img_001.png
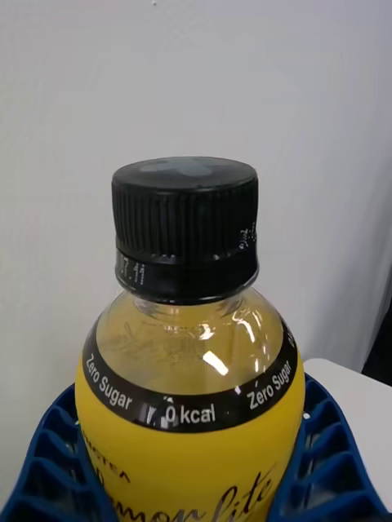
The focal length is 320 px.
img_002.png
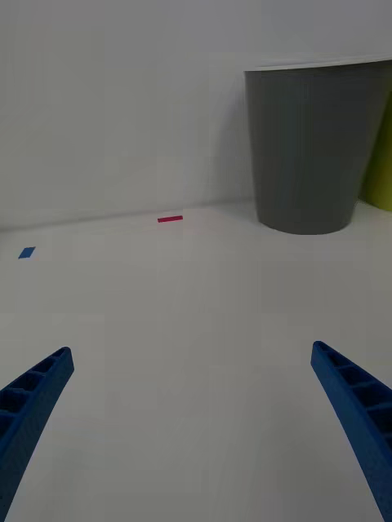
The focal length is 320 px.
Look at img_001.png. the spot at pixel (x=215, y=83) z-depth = 10.4 inches
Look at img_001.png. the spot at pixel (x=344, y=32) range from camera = 14.9 inches
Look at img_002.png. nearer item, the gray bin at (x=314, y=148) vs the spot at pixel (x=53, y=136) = The gray bin at (x=314, y=148)
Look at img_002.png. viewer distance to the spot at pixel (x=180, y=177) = 23.5 inches
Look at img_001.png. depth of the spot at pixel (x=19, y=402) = 8.1 inches
